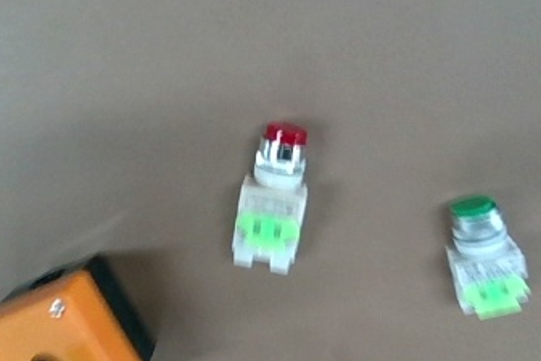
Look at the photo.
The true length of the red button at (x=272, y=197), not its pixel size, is 8 cm.
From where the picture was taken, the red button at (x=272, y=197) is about 35 cm away.
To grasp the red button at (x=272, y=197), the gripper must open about 4 cm.
